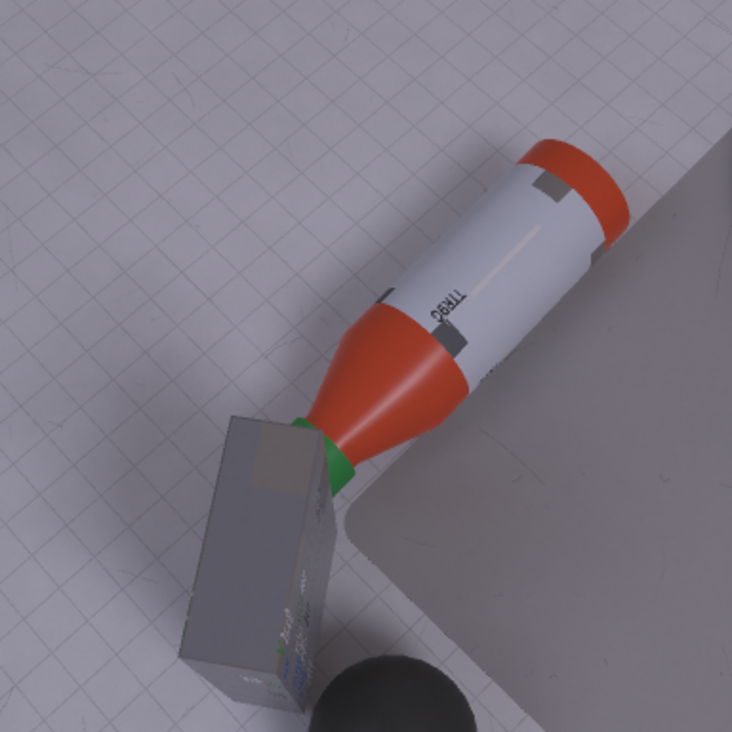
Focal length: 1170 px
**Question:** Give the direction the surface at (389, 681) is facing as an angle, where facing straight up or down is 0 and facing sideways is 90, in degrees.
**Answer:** 40

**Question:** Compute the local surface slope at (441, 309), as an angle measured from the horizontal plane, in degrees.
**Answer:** 2

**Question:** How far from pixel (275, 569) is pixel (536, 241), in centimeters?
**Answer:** 18.0

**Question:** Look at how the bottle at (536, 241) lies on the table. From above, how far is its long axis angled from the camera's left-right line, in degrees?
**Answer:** 47

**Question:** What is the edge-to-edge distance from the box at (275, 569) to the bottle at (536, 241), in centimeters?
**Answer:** 0.6

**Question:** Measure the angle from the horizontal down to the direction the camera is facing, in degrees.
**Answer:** 69

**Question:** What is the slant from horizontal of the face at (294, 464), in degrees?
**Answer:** 0

